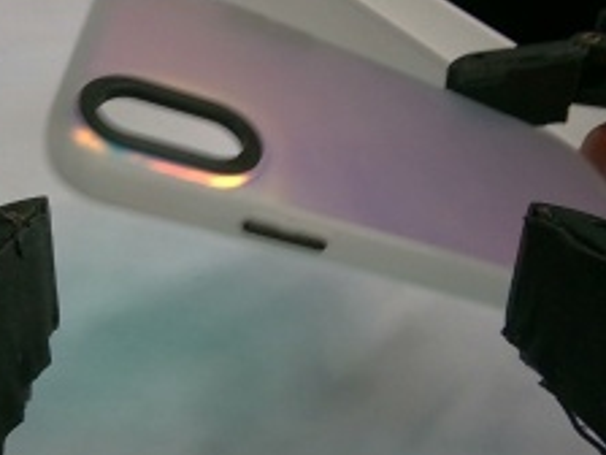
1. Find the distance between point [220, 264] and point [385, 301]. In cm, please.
9.1 centimeters
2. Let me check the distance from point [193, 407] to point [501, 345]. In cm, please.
18.4 centimeters
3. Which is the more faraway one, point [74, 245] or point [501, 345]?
point [501, 345]
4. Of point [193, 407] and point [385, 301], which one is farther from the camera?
point [385, 301]
